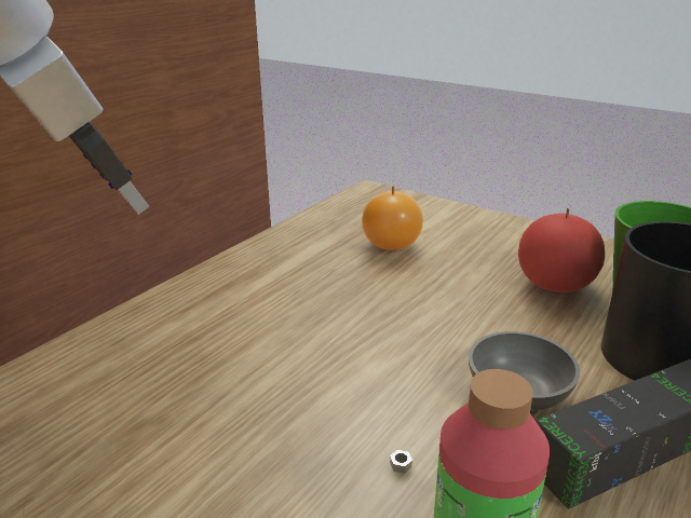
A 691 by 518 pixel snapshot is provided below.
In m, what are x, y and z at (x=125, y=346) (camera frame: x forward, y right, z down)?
(0.529, -0.189, 0.076)

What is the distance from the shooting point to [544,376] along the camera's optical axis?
479 millimetres

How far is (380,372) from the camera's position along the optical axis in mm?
494

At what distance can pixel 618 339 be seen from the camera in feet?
1.598

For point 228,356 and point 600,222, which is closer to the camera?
point 228,356

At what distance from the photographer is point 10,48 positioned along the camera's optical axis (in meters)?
0.343

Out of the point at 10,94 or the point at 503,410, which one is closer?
the point at 503,410

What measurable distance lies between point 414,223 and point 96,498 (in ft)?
1.312

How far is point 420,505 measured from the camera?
379 mm

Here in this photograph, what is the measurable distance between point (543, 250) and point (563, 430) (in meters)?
0.226

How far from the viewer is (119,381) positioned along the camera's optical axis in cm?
48.8

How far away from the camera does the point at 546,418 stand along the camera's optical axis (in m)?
0.387

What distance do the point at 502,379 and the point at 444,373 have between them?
18.6cm

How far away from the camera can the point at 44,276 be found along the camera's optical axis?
737 millimetres

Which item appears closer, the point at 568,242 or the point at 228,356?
the point at 228,356

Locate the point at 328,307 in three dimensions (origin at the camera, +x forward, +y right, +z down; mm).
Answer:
(583, -16, 45)

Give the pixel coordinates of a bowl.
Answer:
(529, 363)

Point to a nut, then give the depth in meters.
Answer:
[401, 457], 0.410 meters

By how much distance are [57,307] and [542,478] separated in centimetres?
64.5

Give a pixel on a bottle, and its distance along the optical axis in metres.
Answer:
(492, 452), 0.297 metres
